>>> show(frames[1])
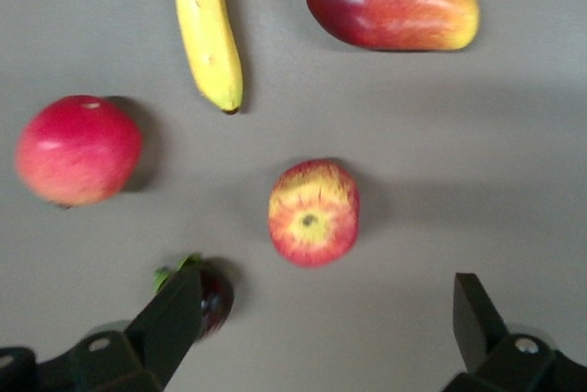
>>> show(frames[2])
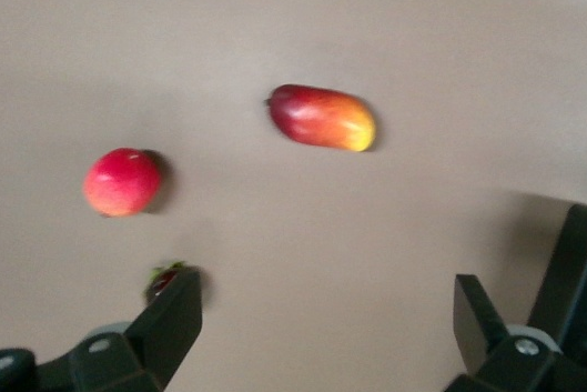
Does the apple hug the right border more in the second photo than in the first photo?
no
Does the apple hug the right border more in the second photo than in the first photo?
no
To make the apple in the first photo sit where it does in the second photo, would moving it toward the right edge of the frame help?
no
